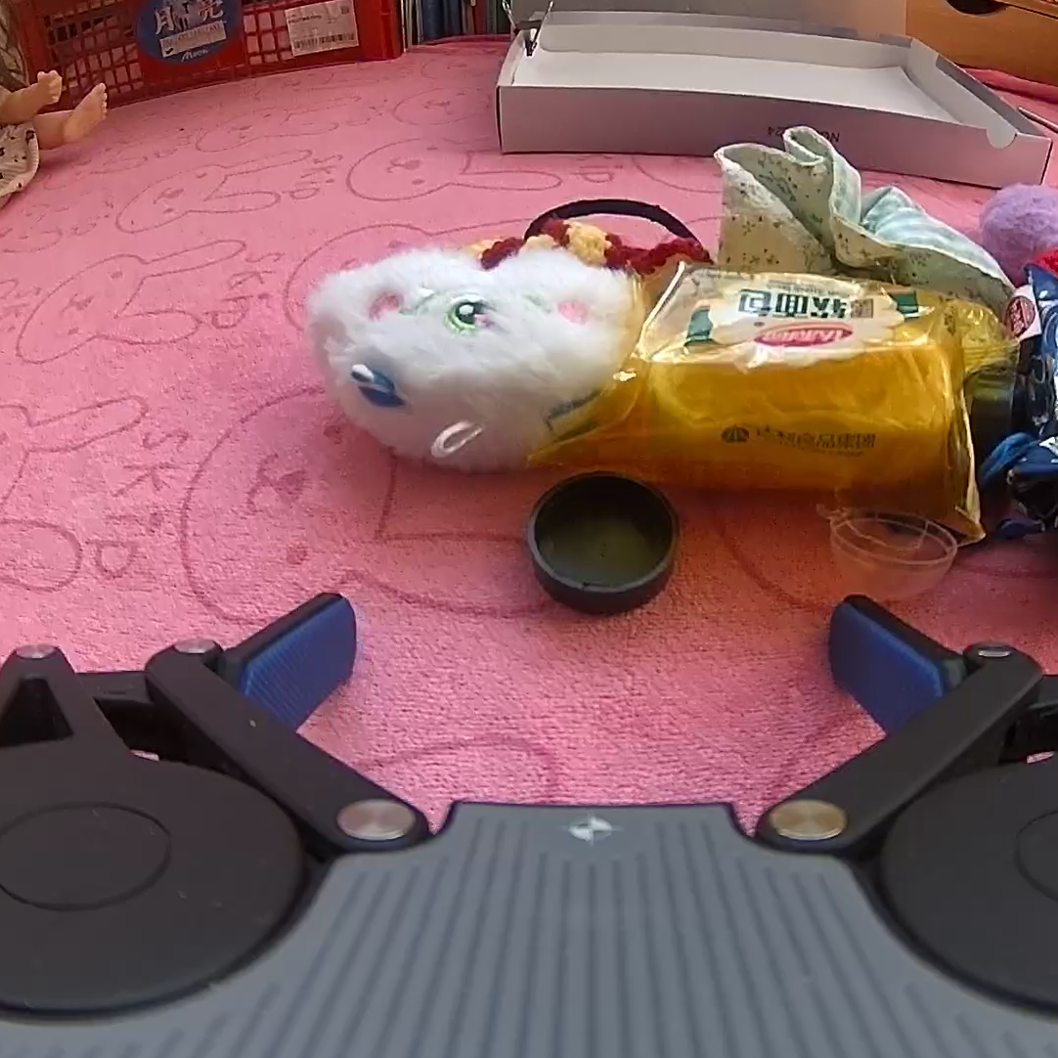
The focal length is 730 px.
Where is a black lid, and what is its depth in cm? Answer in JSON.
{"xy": [603, 542], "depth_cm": 16.4}
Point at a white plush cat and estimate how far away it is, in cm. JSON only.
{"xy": [458, 351], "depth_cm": 16.4}
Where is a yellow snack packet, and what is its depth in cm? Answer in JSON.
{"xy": [802, 396], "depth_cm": 14.8}
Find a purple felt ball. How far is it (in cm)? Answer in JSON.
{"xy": [1039, 219], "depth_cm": 23.9}
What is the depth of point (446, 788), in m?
0.128
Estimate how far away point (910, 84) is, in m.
0.478
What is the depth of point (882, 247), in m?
0.189
